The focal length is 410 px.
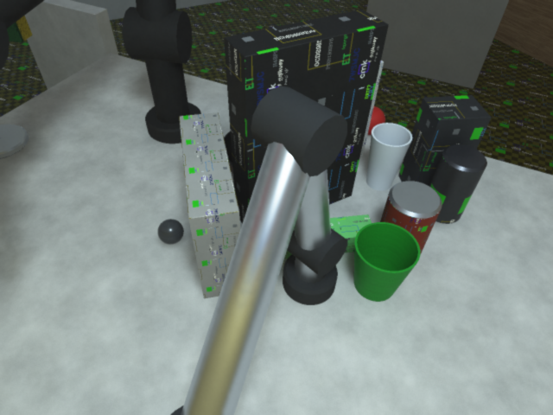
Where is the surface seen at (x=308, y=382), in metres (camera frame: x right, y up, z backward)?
(0.039, -0.215, -0.505)

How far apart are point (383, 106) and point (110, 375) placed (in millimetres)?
2319

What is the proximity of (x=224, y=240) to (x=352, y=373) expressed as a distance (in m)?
0.230

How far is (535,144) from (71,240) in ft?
7.929

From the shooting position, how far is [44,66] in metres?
2.265

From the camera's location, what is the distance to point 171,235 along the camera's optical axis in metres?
0.624

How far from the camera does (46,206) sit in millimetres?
701

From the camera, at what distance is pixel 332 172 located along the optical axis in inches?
26.08

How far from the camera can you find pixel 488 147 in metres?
2.241

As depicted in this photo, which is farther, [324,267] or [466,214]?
[466,214]

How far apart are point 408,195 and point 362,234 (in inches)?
3.43

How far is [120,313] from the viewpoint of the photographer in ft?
1.851

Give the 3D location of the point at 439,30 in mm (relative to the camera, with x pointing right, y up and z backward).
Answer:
(1003, 1088, -2534)

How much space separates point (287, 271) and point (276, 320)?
2.64 inches

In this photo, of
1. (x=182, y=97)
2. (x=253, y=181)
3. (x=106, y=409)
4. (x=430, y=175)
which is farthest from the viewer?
(x=182, y=97)

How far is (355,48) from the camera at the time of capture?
51.8 cm

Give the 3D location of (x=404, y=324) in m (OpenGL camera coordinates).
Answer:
(0.176, -0.160, -0.563)

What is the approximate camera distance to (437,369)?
0.520 metres

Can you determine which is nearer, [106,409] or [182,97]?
[106,409]

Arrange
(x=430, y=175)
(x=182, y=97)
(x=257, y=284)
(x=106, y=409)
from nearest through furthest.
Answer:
(x=257, y=284)
(x=106, y=409)
(x=430, y=175)
(x=182, y=97)

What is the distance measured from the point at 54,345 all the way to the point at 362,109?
52.6 centimetres

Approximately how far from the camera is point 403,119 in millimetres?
2408

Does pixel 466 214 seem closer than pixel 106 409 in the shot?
No
